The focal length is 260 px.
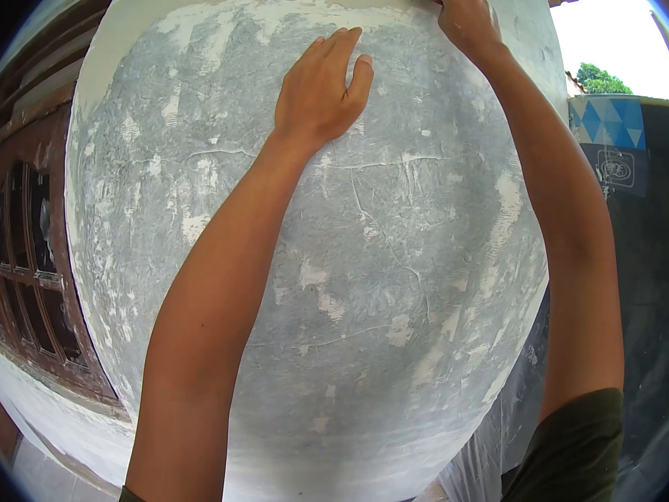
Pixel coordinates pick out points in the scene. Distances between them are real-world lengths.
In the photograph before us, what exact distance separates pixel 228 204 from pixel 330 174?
13.0 cm

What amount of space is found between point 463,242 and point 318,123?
0.26 metres

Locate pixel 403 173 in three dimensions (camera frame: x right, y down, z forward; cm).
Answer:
(8.4, -9.4, 29.5)

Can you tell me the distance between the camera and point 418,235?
32.2 cm

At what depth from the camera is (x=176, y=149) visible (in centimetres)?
23.9

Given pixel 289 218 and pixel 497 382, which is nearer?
pixel 289 218

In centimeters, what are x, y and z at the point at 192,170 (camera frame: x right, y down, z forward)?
(-16.2, -9.2, 25.0)

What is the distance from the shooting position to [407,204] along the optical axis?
1.007 feet

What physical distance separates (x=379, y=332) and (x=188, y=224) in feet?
0.96

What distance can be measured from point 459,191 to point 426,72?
16.9 centimetres

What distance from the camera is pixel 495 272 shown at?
0.36 metres

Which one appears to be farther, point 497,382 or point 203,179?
point 497,382

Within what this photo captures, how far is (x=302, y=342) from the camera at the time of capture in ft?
1.10

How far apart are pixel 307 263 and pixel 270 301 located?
6.7 centimetres

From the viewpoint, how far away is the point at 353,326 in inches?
13.48

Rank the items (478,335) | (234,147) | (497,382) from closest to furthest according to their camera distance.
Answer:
(234,147) → (478,335) → (497,382)

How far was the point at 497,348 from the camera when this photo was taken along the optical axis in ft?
1.37

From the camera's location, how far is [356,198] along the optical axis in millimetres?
295

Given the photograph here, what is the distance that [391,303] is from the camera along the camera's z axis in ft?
1.12

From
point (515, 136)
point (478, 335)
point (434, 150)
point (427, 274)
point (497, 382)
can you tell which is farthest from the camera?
point (497, 382)

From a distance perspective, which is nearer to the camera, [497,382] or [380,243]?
[380,243]

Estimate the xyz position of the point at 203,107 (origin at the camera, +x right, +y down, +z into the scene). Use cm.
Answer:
(-15.0, -16.2, 23.0)

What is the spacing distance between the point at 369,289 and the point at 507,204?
0.26m
